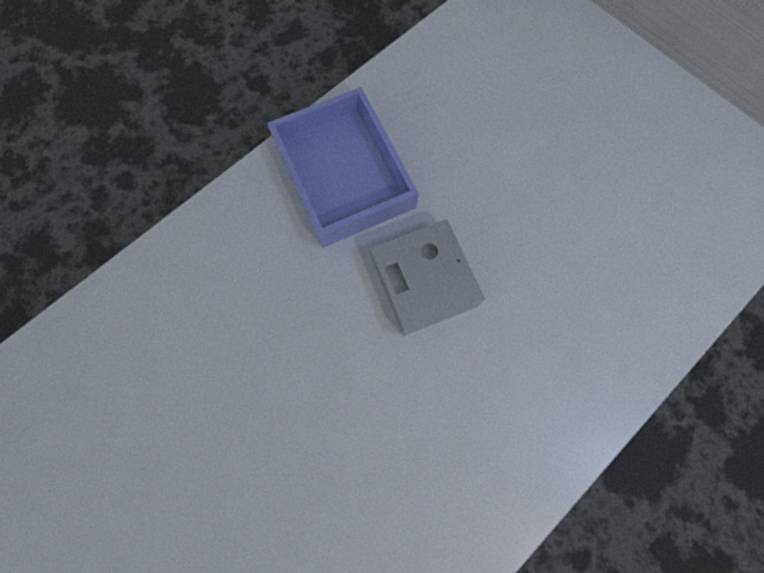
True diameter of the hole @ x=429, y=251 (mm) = 21
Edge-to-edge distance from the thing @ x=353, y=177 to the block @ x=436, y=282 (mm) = 39
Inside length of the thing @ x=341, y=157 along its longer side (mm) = 160
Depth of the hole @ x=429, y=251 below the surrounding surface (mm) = 17
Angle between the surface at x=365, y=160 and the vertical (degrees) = 90
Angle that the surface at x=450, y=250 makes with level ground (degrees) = 0
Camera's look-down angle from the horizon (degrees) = 74
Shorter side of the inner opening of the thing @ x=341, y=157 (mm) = 120
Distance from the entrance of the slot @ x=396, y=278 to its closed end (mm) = 17
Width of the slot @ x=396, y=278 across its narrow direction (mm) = 17
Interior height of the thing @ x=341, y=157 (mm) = 33
